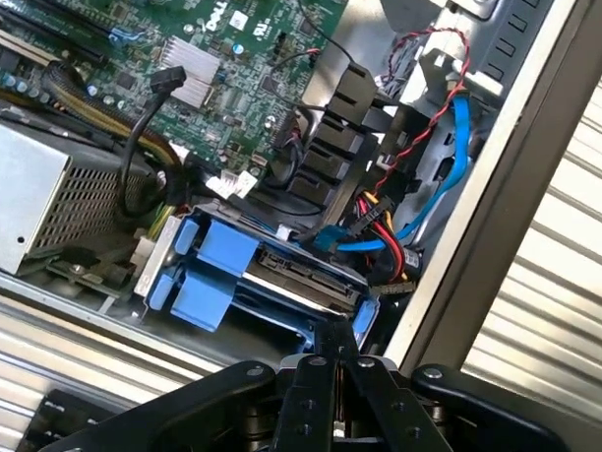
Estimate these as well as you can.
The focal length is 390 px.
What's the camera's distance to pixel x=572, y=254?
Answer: 40.0 centimeters.
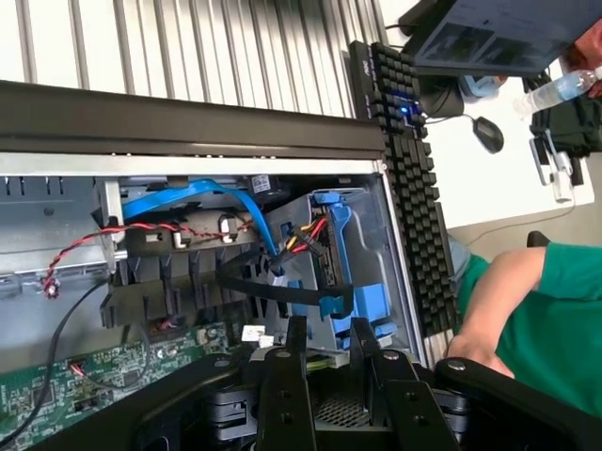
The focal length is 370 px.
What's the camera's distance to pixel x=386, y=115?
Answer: 51.7 centimeters.
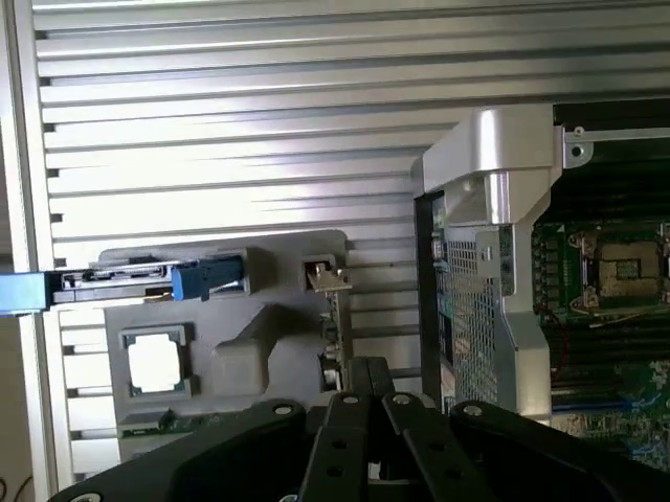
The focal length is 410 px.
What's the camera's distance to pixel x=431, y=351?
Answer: 35.2 centimeters.
